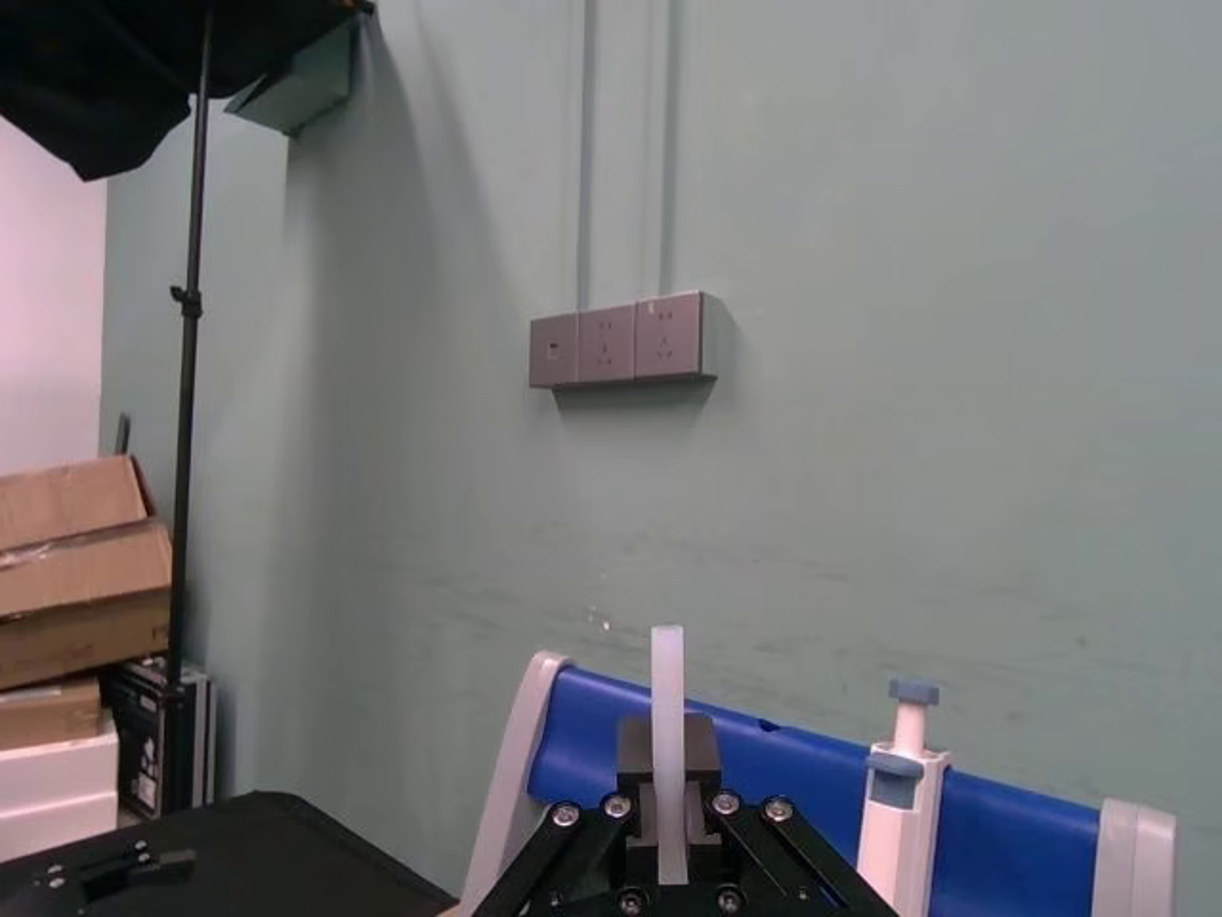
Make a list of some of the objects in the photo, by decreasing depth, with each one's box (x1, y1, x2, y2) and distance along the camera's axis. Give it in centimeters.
1. black case: [101, 657, 216, 818], 159.2 cm
2. brown cardboard box: [0, 457, 170, 690], 156.8 cm
3. brown cardboard box: [0, 678, 101, 751], 147.6 cm
4. white box: [0, 716, 118, 818], 143.4 cm
5. white box: [0, 789, 118, 862], 142.2 cm
6. black light stand: [160, 6, 214, 814], 105.7 cm
7. black umbrella: [0, 0, 372, 810], 103.7 cm
8. purple wall socket: [529, 313, 579, 388], 92.4 cm
9. purple wall socket: [577, 306, 636, 384], 86.9 cm
10. purple wall socket: [636, 292, 706, 378], 81.1 cm

